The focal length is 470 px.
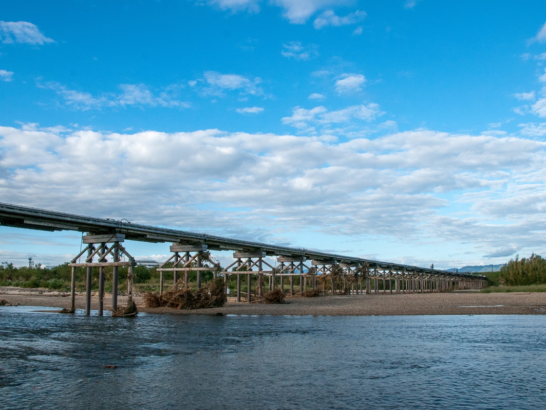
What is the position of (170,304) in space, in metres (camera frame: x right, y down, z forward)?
(-7.91, 7.65, 36.27)

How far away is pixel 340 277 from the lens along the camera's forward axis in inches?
2590

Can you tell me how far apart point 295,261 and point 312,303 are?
44.5ft

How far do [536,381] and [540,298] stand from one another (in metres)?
39.6

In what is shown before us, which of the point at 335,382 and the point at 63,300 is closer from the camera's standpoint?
the point at 335,382

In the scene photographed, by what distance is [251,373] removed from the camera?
1196cm

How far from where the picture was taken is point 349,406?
893 centimetres

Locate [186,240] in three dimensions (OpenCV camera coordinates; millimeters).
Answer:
(-7224, 2966, 39170)

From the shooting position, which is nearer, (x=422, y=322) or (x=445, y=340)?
(x=445, y=340)

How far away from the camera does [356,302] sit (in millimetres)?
44853

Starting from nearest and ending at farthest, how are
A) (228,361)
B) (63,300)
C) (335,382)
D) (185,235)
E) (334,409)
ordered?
(334,409) < (335,382) < (228,361) < (185,235) < (63,300)

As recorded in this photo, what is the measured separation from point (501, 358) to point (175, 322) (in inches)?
658

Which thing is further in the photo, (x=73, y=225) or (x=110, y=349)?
(x=73, y=225)

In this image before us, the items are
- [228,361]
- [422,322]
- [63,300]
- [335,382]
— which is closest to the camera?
[335,382]

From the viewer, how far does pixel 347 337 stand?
60.9 feet

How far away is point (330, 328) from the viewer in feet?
71.8

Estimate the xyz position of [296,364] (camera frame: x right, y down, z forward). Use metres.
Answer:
(0.66, 4.44, 13.08)

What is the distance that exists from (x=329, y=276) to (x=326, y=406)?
182 feet

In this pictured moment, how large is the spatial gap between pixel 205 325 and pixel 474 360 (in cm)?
1370

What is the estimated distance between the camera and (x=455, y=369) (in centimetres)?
1233

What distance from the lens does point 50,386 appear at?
34.5ft

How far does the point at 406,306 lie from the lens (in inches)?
1462

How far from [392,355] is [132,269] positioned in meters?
20.4
